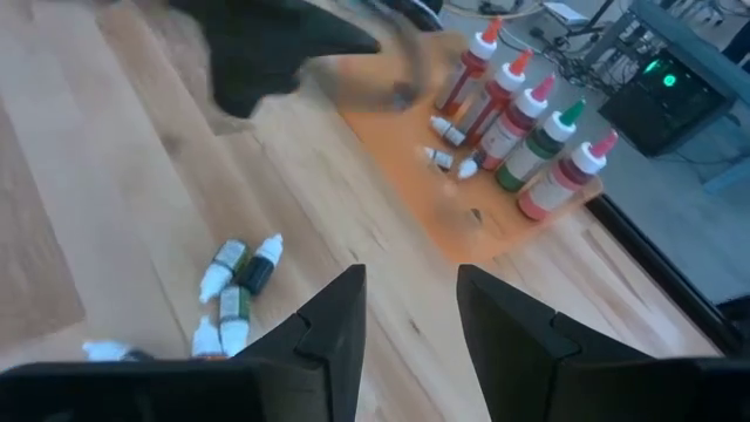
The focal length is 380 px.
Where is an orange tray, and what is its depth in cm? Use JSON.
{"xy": [475, 223], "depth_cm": 35.7}
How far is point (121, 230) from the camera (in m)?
0.270
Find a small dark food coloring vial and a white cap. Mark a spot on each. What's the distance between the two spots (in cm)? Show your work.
Small dark food coloring vial: at (253, 277), depth ~ 26.6 cm
White cap: at (270, 251), depth ~ 28.2 cm
Difference in the image plane ~ 1.8 cm
Depth difference = 28.2 - 26.6 = 1.6 cm
Distance = sqrt(difference in the image plane**2 + depth difference**2) = sqrt(1.8**2 + 1.6**2) = 2.4 cm
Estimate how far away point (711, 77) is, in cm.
207.4
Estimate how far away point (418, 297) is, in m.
0.322
